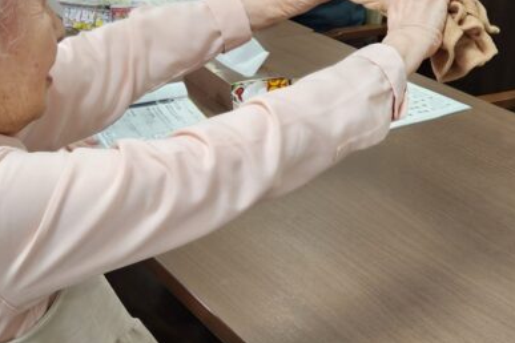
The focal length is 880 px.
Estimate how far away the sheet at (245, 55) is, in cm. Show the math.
Edge pixels: (226, 70), (267, 50)
Physical size ≈ 10.2 cm
Size in the image = √((267 − 226)² + (70 − 50)²) = 46 px
Distance from the camera = focal length × physical size ÷ size in the image = 880 × 10.2 ÷ 46 = 195.1 cm
